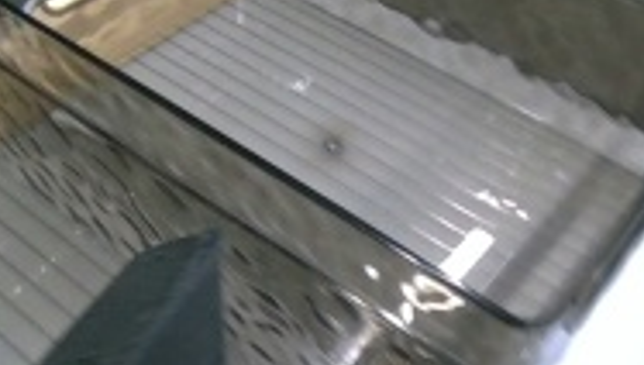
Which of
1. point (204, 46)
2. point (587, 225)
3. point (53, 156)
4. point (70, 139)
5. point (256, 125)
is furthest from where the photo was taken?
point (204, 46)

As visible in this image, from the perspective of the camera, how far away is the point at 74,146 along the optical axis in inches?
9.98

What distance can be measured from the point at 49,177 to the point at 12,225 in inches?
1.16

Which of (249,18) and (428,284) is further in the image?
(249,18)

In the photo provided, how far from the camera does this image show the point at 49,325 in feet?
0.884

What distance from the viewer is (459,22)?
1.155 feet

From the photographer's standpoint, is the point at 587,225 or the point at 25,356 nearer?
the point at 25,356

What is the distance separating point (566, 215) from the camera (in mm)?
301

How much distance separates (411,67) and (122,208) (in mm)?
169

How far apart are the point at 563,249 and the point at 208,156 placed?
0.146m

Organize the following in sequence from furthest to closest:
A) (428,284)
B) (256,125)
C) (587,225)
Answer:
(256,125) > (587,225) > (428,284)

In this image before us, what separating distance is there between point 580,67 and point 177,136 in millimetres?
175

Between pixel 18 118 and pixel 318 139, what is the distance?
0.122 meters

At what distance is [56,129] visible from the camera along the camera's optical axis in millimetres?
256

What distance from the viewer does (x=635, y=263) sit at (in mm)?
287

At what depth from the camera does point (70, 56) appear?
0.257m

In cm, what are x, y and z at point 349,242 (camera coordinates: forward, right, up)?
(20.8, 0.8, -1.7)

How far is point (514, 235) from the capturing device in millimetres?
295

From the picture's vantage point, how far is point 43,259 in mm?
289

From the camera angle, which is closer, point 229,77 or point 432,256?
point 432,256

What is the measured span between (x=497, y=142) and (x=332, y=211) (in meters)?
0.147

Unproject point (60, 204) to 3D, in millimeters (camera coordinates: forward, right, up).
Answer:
(301, -101, -9)

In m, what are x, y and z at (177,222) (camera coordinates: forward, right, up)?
(0.232, -0.043, -0.012)
